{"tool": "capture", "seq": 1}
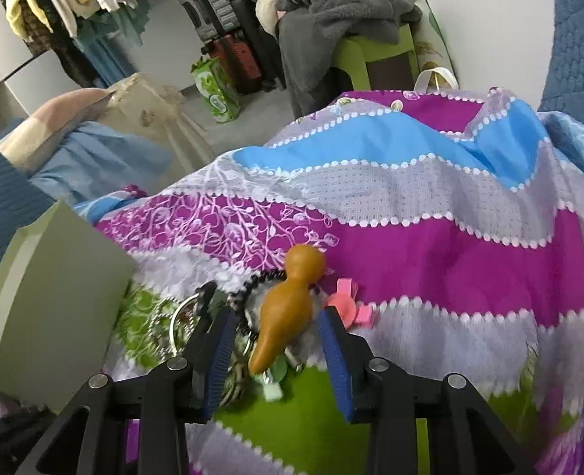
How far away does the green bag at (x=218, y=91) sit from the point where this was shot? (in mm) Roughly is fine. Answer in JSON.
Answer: {"value_mm": 1208}
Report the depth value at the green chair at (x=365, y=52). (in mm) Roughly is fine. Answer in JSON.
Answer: {"value_mm": 451}
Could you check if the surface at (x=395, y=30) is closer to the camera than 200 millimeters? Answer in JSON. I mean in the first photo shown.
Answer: {"value": false}
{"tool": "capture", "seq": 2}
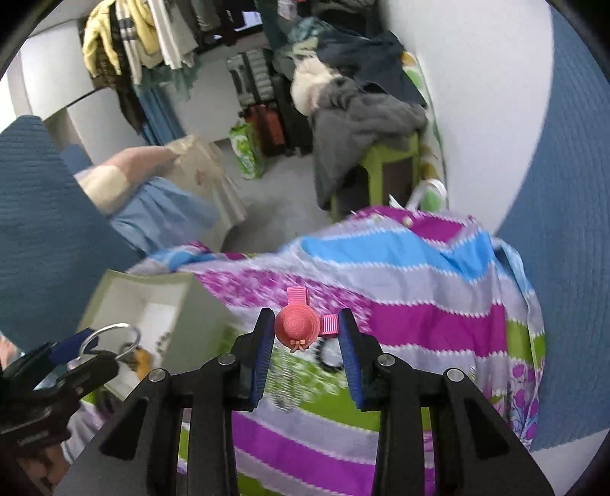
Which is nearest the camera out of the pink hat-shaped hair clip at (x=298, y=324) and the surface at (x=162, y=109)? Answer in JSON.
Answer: {"value": "pink hat-shaped hair clip at (x=298, y=324)"}
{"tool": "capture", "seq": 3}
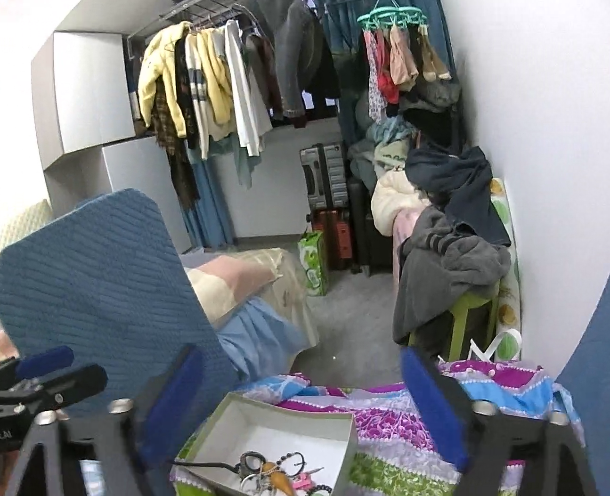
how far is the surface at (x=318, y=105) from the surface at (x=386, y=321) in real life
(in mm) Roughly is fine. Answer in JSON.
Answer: {"value_mm": 1215}
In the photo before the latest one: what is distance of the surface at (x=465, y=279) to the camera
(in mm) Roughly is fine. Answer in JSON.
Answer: {"value_mm": 293}
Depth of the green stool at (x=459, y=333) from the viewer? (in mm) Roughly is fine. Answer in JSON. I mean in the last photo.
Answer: {"value_mm": 803}
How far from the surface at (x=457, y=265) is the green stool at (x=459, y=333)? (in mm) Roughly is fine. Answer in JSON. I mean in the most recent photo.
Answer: {"value_mm": 227}
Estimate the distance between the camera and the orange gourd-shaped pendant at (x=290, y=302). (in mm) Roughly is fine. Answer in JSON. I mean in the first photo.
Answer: {"value_mm": 154}
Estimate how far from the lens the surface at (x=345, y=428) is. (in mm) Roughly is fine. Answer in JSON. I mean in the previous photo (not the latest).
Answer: {"value_mm": 204}
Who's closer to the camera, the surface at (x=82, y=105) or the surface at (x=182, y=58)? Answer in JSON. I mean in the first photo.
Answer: {"value": "surface at (x=82, y=105)"}
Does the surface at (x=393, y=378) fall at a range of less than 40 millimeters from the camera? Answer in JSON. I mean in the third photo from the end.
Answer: {"value": false}
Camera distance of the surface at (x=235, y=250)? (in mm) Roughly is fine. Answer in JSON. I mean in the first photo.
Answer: {"value_mm": 223}
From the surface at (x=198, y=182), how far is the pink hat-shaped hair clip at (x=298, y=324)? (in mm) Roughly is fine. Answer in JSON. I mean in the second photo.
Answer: {"value_mm": 777}
